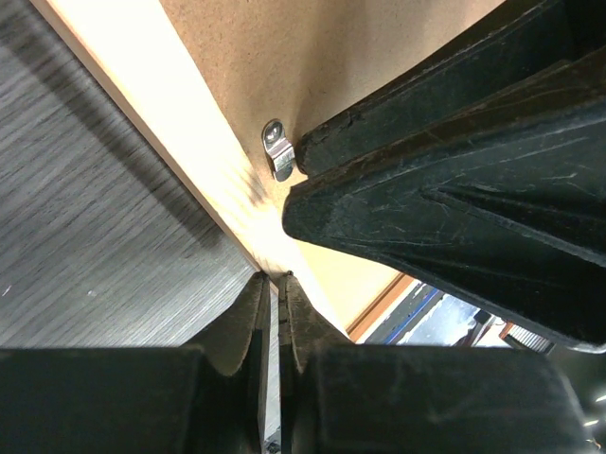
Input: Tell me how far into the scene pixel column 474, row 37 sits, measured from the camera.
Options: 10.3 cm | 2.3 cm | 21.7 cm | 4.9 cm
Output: 10.3 cm
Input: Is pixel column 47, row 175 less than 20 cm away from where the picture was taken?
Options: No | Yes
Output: Yes
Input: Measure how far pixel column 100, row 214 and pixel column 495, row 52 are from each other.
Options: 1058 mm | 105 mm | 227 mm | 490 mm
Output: 105 mm
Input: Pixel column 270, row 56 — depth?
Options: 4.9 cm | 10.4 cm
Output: 10.4 cm
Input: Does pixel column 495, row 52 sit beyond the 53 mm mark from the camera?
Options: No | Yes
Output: Yes
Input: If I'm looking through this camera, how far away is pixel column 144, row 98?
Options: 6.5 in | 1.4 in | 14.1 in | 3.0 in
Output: 3.0 in
